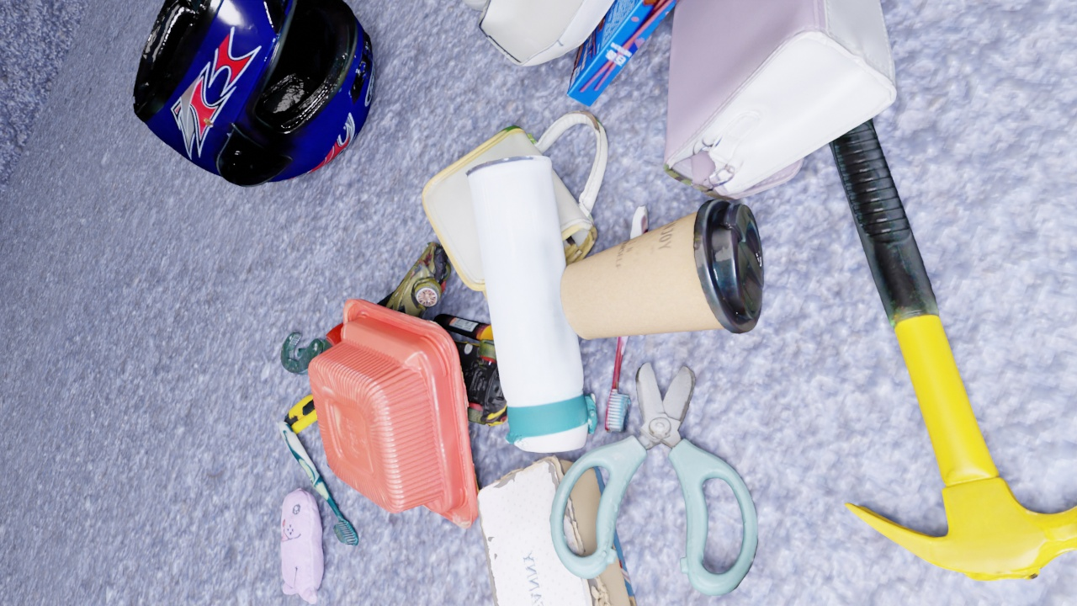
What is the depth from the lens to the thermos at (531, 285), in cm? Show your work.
Edges: (511, 158), (556, 453)
Physical size across the view ≈ 23.1 cm
Apparent size = √((556 - 511)² + (453 - 158)²) = 298 px
Focal length ≈ 770 px
Depth = focal length · physical size / apparent size = 770 · 23.1 / 298 = 59.7 cm
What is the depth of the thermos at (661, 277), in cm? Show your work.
Edges: (561, 277), (764, 270)
Physical size across the view ≈ 14.4 cm
Apparent size = √((764 - 561)² + (277 - 270)²) = 203 px
Depth = focal length · physical size / apparent size = 770 · 14.4 / 203 = 54.6 cm
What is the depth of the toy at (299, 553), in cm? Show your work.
Edges: (302, 489), (302, 599)
Physical size across the view ≈ 10.9 cm
Apparent size = 599 - 489 = 110 px
Depth = focal length · physical size / apparent size = 770 · 10.9 / 110 = 76.3 cm
